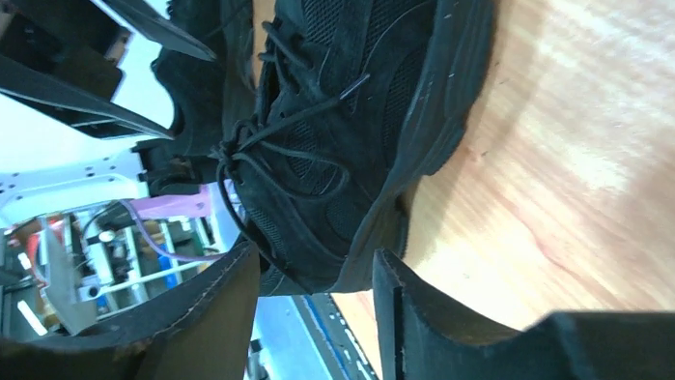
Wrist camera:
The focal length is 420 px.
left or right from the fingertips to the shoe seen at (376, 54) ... right
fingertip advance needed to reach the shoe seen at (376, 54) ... 3.0 inches
